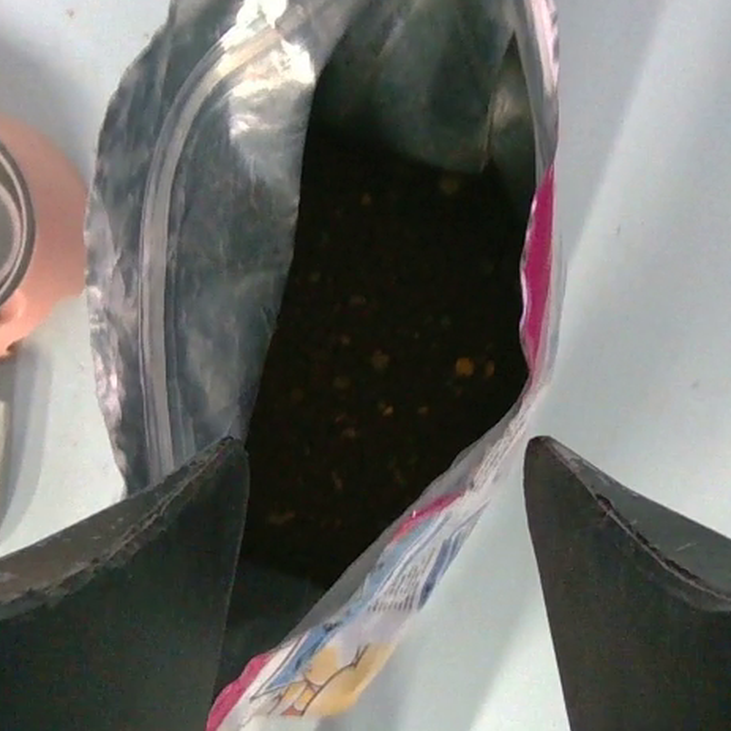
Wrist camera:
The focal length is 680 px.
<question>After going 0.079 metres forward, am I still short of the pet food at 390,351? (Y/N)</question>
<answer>Y</answer>
